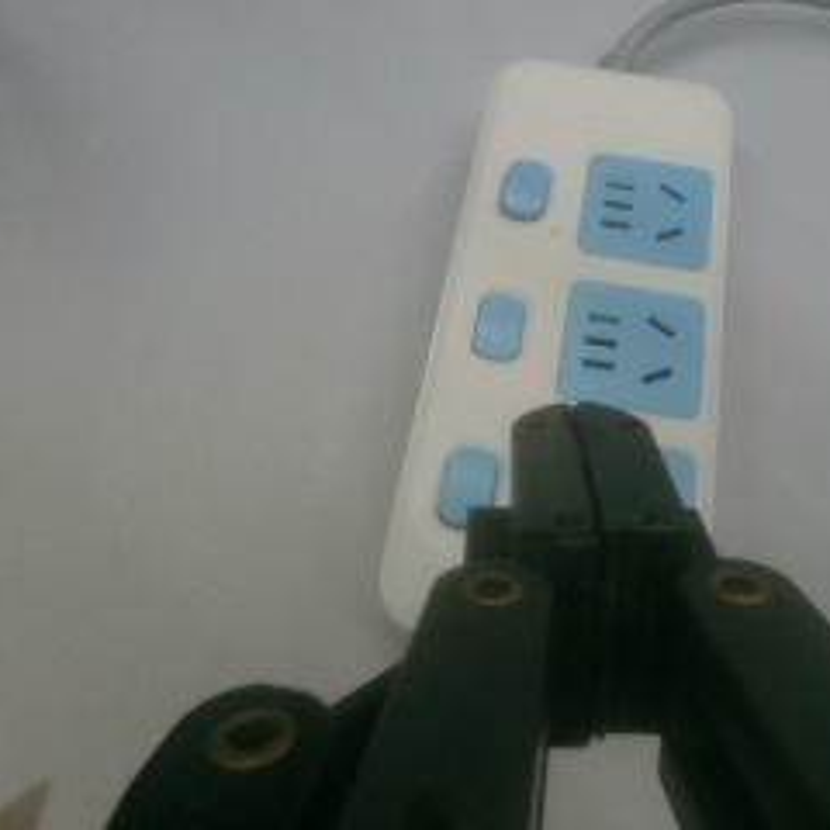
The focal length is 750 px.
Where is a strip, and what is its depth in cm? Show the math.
Location: (589, 257)
Opposite edges: (432, 330), (719, 393)
Apparent span = sqrt((719 - 432)^2 + (393 - 330)^2) = 294 px
Physical span ≈ 7.2 cm
Depth = focal length * physical span / apparent span = 750 * 7.2 / 294 = 18.4 cm
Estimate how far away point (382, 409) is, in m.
0.207
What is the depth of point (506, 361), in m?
0.183
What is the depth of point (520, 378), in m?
0.181
